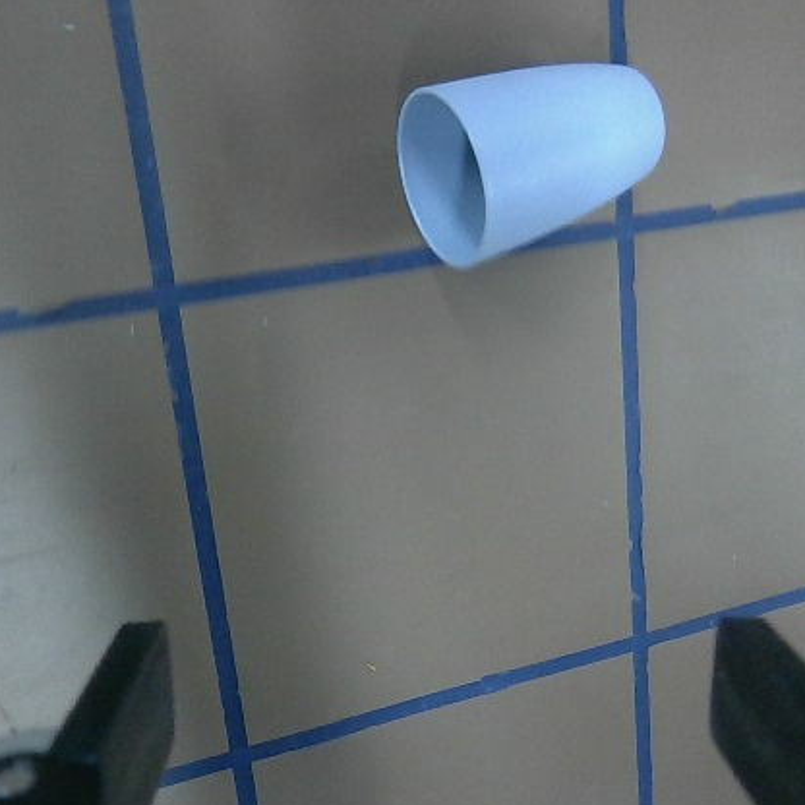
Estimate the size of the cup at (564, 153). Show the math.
Physical span ≈ 12.2 cm
Opposite edges: (405, 185), (665, 133)
Span in the image = sqrt((665 - 405)^2 + (185 - 133)^2) = 265 px
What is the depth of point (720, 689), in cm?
14.1
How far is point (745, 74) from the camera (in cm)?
48.6
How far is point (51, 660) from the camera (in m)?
0.437
